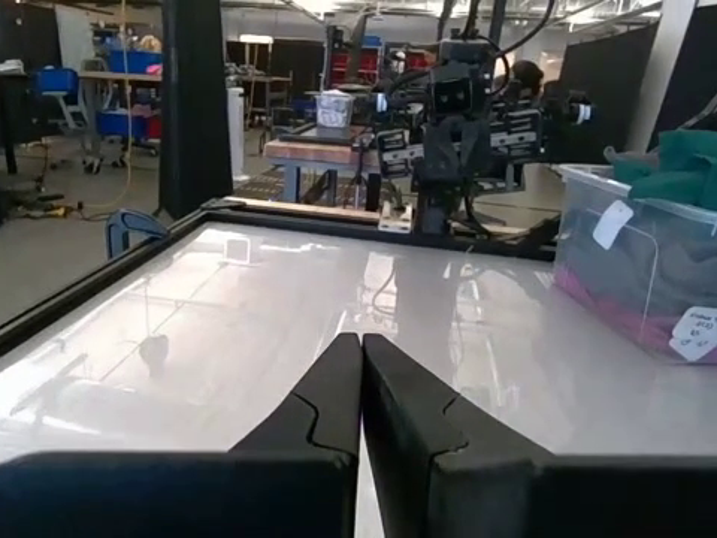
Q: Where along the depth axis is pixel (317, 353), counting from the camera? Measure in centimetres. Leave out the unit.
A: 45.1
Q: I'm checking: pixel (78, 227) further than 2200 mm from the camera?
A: Yes.
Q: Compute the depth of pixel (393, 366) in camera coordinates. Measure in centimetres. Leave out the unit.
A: 8.6
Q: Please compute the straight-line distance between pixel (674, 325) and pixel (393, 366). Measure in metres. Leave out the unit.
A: 0.493
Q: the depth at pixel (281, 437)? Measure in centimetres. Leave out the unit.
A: 6.0
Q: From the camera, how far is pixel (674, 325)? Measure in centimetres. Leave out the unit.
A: 48.1
